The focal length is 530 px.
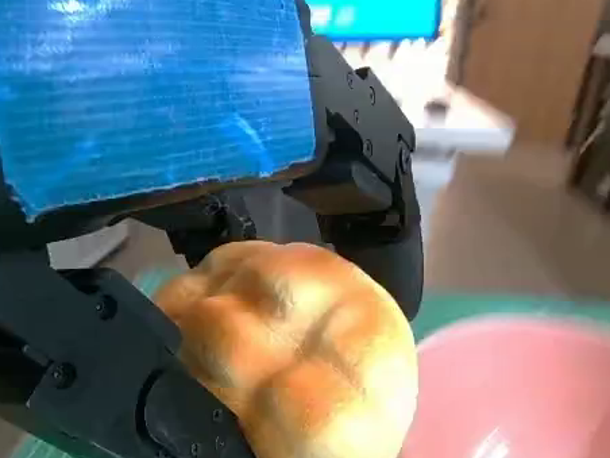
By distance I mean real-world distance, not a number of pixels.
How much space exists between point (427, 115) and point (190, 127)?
0.930 metres

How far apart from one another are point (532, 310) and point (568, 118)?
9.127 ft

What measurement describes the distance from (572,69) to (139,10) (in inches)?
126.43

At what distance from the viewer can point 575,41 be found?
276.7 cm

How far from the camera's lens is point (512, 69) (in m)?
2.845

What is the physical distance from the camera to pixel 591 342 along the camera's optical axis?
30.2 centimetres

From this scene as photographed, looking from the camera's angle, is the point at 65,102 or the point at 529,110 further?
the point at 529,110

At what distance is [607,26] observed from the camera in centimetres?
274.7

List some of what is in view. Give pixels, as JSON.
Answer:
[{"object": "roll", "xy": [296, 372]}]

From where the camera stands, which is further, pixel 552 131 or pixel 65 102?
pixel 552 131

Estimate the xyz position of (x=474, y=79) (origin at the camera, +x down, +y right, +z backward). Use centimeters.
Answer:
(-80.9, 91.8, -289.4)

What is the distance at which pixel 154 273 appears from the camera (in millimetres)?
526

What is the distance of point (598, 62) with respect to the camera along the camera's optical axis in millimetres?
2794

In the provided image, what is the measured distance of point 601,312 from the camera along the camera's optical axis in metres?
0.520

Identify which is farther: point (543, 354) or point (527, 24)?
point (527, 24)

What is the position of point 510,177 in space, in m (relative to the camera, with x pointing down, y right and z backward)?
(-0.261, 1.056, -2.710)

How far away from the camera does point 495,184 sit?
2699mm
